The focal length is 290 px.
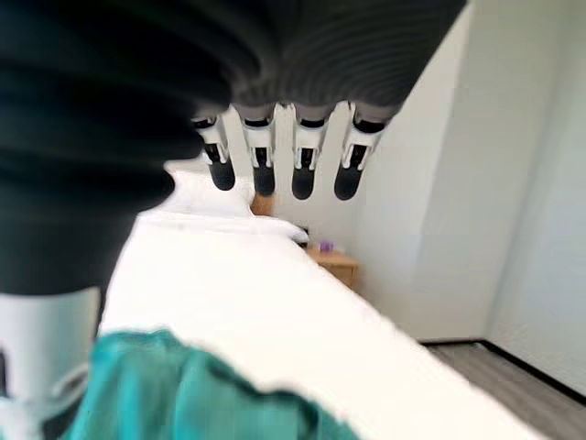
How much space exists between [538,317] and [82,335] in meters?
1.821

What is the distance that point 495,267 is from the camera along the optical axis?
1.463m

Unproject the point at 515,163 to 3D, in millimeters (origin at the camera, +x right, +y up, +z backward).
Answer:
(1096, 327, -1345)

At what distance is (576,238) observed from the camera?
1.221 metres

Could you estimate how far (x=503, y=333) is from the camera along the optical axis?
1495 millimetres

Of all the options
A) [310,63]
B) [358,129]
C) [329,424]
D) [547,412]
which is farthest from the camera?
[547,412]

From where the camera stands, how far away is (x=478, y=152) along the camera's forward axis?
130.0 centimetres

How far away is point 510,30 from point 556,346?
4.535 feet

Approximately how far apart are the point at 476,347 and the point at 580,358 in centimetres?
40.6

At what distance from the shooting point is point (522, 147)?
1.332m

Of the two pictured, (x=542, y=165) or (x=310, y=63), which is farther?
(x=542, y=165)

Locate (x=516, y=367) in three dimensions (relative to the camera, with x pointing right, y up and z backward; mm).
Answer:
(1145, -641, -1389)

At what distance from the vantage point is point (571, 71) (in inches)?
48.63

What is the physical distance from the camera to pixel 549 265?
4.287 ft

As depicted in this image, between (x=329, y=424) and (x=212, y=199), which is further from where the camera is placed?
(x=212, y=199)

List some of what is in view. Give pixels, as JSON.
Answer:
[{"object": "teal garment", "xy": [184, 394]}, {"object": "bed stand pillows", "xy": [207, 197]}, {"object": "wooden nightstand", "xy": [334, 260]}]

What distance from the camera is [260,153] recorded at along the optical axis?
0.520ft

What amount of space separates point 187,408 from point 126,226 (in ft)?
0.452
